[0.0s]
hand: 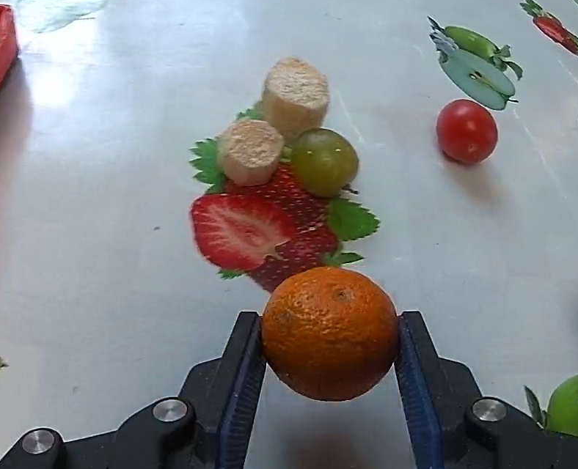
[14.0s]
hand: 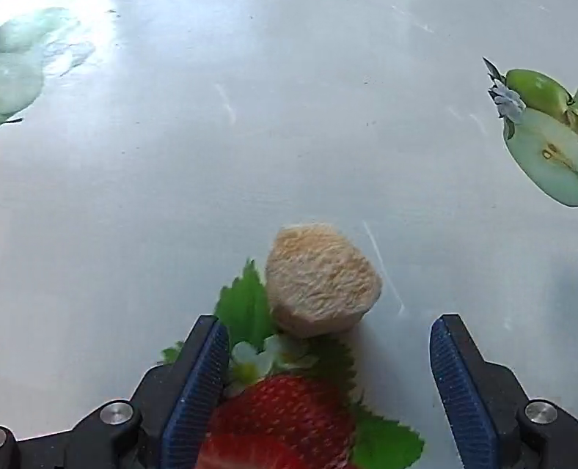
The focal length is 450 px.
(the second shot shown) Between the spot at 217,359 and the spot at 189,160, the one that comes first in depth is the spot at 217,359.
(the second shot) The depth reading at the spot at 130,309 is 132 mm.
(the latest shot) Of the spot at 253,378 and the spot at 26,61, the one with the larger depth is the spot at 26,61.
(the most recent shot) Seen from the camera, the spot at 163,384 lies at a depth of 92 mm.
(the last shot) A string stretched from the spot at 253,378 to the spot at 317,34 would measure 156 mm.
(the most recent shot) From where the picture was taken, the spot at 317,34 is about 199 mm away.
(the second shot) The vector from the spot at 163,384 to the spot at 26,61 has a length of 165 mm.
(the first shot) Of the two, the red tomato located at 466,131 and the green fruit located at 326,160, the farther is the red tomato.
